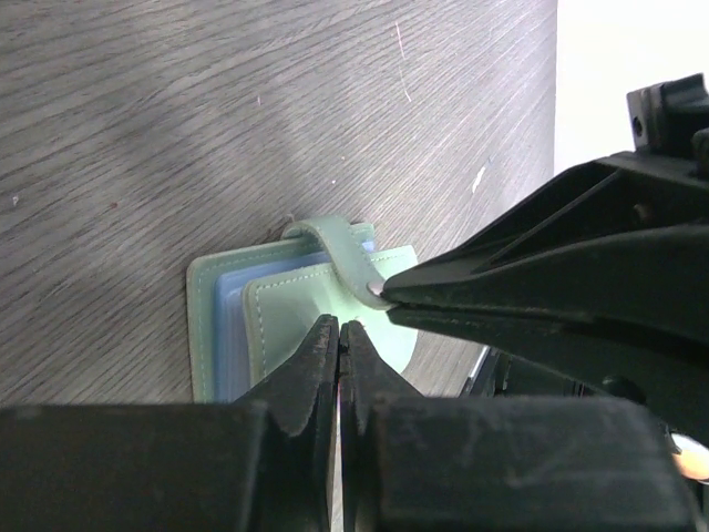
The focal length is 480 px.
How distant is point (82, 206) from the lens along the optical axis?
4.33 inches

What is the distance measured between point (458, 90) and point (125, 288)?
0.246m

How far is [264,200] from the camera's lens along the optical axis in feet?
0.533

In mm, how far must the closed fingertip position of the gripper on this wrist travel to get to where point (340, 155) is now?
81

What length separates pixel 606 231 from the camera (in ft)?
0.445

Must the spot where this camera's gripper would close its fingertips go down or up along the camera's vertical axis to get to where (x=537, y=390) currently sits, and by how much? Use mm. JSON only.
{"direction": "down", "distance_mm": 91}

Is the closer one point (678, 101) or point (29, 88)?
point (29, 88)

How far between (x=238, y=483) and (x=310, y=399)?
0.051 m

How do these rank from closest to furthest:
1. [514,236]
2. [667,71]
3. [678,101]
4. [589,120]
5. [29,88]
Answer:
[29,88] → [678,101] → [514,236] → [667,71] → [589,120]

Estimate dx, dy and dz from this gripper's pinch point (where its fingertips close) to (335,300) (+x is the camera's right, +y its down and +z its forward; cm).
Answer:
(-0.1, -0.7, 0.8)

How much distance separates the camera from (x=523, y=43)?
1.363ft

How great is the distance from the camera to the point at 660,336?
99 millimetres

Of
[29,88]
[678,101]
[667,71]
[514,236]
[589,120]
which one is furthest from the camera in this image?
[589,120]

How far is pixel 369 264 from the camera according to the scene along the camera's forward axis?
0.552 ft

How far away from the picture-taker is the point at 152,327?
131 millimetres

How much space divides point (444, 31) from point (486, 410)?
0.281m

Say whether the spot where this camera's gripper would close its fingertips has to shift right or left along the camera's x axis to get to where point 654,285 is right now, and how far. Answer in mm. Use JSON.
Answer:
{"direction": "right", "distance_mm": 63}

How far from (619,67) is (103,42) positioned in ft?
1.896

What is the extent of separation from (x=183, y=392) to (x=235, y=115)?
86 millimetres

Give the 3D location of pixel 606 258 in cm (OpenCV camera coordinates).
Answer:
(5.2, -0.1, 9.9)

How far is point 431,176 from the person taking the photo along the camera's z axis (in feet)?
0.924

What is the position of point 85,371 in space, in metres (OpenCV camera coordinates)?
(-0.066, 0.026, 0.115)

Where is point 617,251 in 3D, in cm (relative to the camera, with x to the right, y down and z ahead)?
(5.3, -0.3, 9.7)

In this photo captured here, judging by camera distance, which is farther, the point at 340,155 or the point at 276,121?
the point at 340,155

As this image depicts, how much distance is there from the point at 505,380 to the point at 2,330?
1.333 feet

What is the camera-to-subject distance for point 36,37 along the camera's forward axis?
98 mm

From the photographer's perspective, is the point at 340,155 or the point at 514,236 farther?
the point at 340,155
